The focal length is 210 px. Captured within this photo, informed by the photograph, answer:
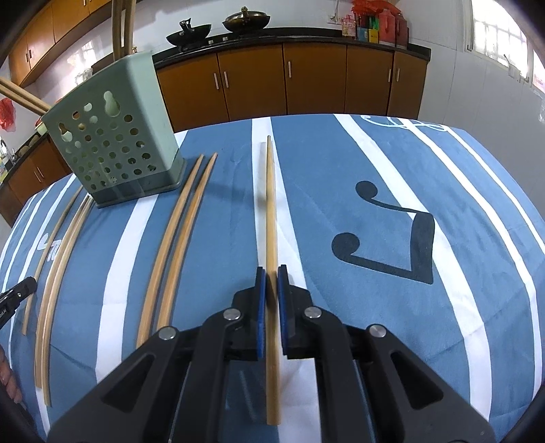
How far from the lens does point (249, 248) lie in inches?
5.80

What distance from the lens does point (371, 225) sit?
152mm

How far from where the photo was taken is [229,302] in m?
0.122

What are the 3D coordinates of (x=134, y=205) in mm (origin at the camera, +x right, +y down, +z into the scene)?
(-150, -18, 192)

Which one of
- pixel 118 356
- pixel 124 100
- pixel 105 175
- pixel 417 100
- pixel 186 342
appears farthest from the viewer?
pixel 417 100

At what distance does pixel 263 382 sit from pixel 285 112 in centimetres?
140.9

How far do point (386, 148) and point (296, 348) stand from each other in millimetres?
257

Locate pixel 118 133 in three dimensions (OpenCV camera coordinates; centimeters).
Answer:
(-13.8, -8.0, 13.9)

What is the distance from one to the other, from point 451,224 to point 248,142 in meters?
0.247

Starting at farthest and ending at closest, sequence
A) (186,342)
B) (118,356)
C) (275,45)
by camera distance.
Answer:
(275,45) → (118,356) → (186,342)

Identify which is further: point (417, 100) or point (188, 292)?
point (417, 100)

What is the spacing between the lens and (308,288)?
12.4 centimetres

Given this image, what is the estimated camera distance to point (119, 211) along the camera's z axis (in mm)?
189

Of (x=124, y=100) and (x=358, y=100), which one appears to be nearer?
(x=124, y=100)

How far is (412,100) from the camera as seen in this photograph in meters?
1.186

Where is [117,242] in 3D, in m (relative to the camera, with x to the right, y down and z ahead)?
(-0.147, 0.019, 0.159)

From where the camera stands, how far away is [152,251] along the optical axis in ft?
0.494

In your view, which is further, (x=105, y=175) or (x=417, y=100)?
(x=417, y=100)

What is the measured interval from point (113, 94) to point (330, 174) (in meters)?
0.212

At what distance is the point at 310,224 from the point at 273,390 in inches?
4.61

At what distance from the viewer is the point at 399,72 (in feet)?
3.314

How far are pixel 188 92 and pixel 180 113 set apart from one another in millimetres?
153

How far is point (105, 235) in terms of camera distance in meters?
0.167

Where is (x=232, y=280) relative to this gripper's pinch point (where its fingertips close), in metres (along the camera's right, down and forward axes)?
(-0.027, 0.002, 0.003)

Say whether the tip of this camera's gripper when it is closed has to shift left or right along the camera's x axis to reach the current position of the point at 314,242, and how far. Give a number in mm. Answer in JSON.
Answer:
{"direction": "right", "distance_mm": 29}

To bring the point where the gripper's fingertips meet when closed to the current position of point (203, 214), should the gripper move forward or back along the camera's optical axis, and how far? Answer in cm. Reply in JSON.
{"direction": "forward", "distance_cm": 4.4}

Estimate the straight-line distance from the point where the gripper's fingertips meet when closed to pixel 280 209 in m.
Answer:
0.062
